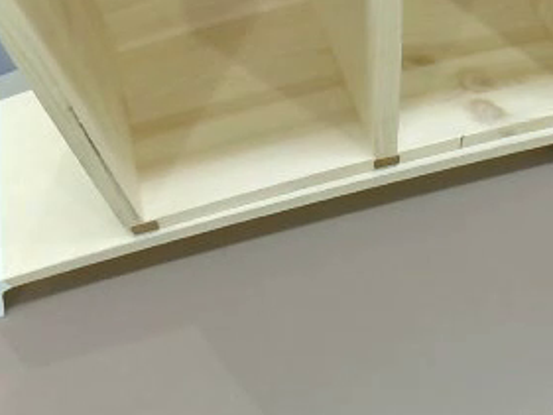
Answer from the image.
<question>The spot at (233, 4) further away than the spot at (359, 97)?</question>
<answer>Yes.</answer>
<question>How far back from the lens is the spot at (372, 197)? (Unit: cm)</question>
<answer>59.6 cm.</answer>
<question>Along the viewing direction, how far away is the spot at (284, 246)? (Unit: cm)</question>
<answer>58.4 cm.</answer>
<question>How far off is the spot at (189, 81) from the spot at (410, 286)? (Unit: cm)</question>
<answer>24.8 cm.</answer>
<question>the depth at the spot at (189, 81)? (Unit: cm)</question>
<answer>59.4 cm.</answer>
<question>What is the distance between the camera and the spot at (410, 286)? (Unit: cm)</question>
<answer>55.4 cm.</answer>
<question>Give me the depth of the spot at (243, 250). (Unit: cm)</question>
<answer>58.7 cm.</answer>
